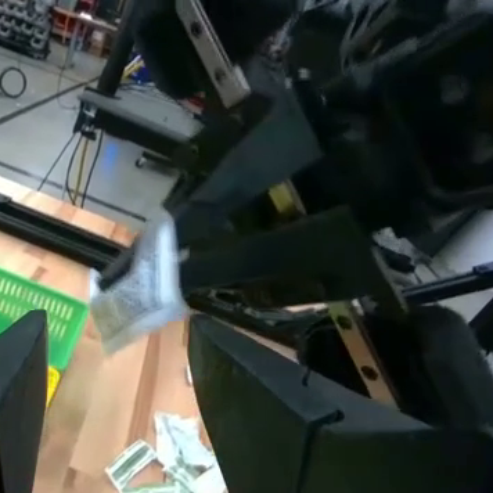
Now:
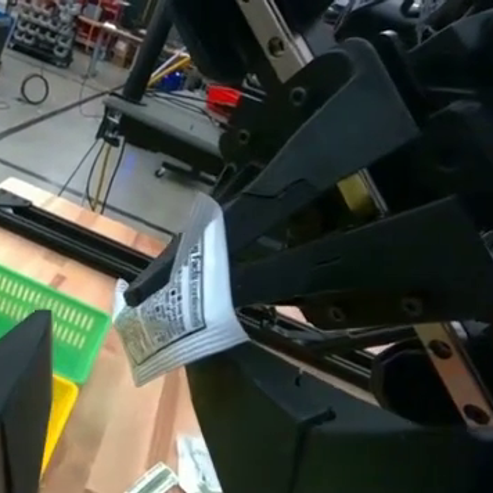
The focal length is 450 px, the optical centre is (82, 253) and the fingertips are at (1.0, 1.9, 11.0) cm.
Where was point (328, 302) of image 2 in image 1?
[261, 286]
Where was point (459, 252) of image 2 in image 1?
[349, 249]
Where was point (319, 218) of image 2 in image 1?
[253, 217]
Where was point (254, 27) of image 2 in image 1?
[202, 56]
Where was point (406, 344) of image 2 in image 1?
[322, 320]
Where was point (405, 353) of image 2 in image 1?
[320, 329]
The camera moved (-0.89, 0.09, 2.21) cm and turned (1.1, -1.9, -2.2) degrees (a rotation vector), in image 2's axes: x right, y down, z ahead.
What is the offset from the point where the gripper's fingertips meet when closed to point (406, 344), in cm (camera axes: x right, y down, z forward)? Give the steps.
In image 1: (322, 320)
Lens distortion: small
With the camera's turn undone = (322, 320) rotated by (-1.1, 1.9, 2.2) degrees = (339, 340)
Parallax in x = 339 - 406 = -67 px
Pixels from centre = 339 - 82 = 257 px
Depth = (focal length * move right - pixels from centre * move ahead) / parallax = (450 * (-0.89) - 257 * 2.21) / (-67) = (-400.5 - 567.97) / (-67) = -968.47 / (-67) = 14.5 cm
Right of the camera = (x - centre x) * depth / focal length = (406 - 82) * 14.5 / 450 = 10.4 cm
Down from the camera = (y - centre y) * depth / focal length = (344 - 253) * 14.5 / 450 = 2.9 cm
Offset = (right, down, depth) - fingertips = (10.4, 2.9, 14.5) - (1.0, 1.9, 11.0) = (9.4, 1.0, 3.5) cm
Between the fingers? no
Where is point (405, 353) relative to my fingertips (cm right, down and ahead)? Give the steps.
In image 1: (320, 329)
Lens distortion: small
With the camera's turn undone = (320, 329) rotated by (-1.1, 1.9, 2.2) degrees = (337, 349)
Parallax in x = 337 - 405 = -68 px
Pixels from centre = 337 - 82 = 255 px
Depth = (focal length * move right - pixels from centre * move ahead) / parallax = (450 * (-0.89) - 255 * 2.21) / (-68) = (-400.5 - 563.55) / (-68) = -964.05 / (-68) = 14.2 cm
Right of the camera = (x - centre x) * depth / focal length = (405 - 82) * 14.2 / 450 = 10.2 cm
Down from the camera = (y - centre y) * depth / focal length = (353 - 253) * 14.2 / 450 = 3.2 cm
Offset = (right, down, depth) - fingertips = (10.2, 3.2, 14.2) - (1.0, 1.9, 11.0) = (9.2, 1.3, 3.2) cm
Between the fingers? no
